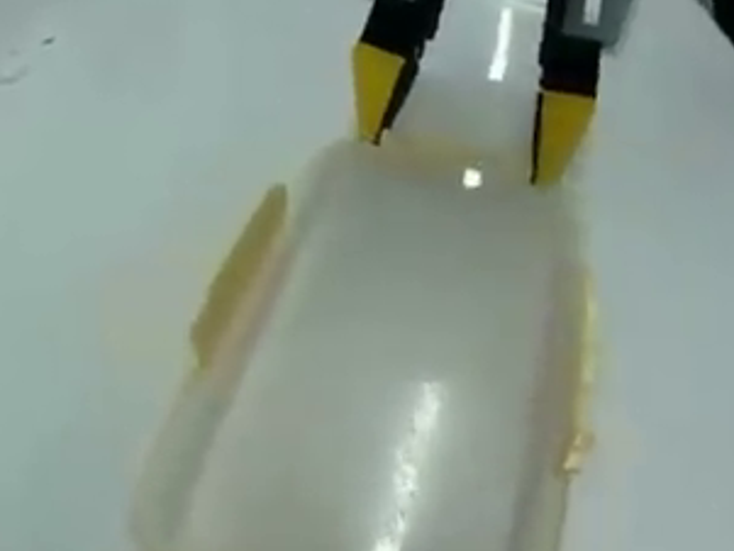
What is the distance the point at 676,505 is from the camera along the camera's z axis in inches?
5.07

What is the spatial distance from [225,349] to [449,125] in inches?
5.93

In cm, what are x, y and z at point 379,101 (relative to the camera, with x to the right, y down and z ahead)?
(0.5, -7.2, 20.6)

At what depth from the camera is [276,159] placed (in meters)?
0.219

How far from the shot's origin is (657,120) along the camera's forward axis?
267 millimetres

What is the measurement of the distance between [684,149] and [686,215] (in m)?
0.064

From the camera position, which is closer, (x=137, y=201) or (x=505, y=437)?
(x=505, y=437)

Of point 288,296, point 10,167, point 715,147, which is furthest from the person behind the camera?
point 715,147

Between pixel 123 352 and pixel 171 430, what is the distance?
36mm

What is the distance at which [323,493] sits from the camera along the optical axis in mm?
130

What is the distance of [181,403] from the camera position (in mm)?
146

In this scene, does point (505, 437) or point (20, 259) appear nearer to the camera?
point (505, 437)

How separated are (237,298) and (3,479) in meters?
0.101

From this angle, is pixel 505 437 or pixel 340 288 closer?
pixel 505 437

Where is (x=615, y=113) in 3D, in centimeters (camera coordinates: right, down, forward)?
(14.0, -10.0, 26.5)

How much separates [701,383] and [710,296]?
0.154 feet

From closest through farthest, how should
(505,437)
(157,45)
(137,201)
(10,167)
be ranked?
1. (505,437)
2. (137,201)
3. (10,167)
4. (157,45)

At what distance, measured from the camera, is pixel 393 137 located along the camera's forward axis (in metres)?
0.226

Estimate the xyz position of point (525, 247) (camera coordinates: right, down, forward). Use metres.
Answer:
(0.059, -0.012, 0.190)

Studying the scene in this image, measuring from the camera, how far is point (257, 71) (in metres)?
0.271

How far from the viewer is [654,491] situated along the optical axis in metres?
0.132

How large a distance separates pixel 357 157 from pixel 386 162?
0.042 feet

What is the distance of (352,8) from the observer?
33.5 cm
